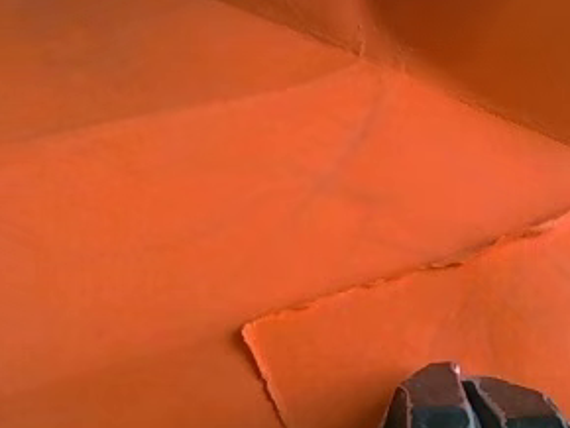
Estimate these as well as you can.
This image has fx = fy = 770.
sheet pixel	(531, 311)
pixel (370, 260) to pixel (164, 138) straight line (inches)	1.6
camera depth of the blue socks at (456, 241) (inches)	Can't see any blue socks.
